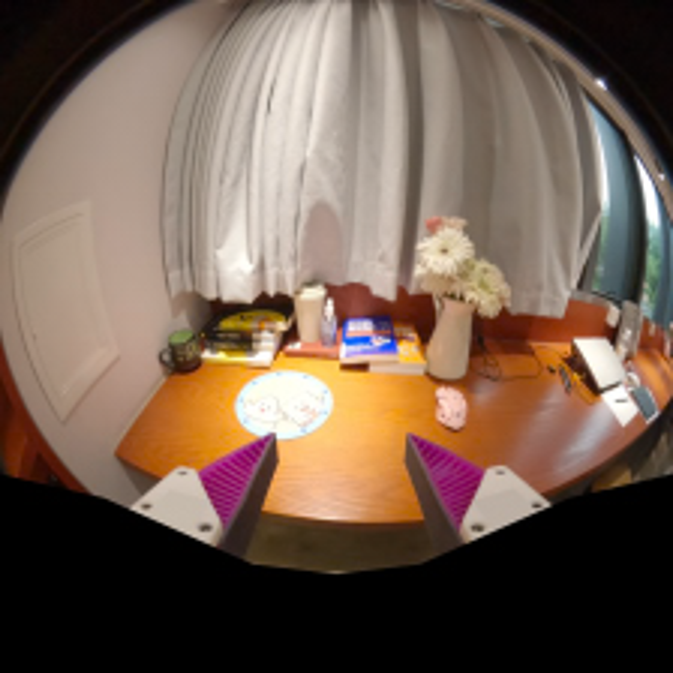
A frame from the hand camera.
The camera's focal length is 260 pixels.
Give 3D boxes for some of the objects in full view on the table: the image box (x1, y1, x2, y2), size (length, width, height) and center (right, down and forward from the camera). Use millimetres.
pink scrunchie: [436, 388, 466, 430], [107, 62, 38], [249, 156, 526] mm

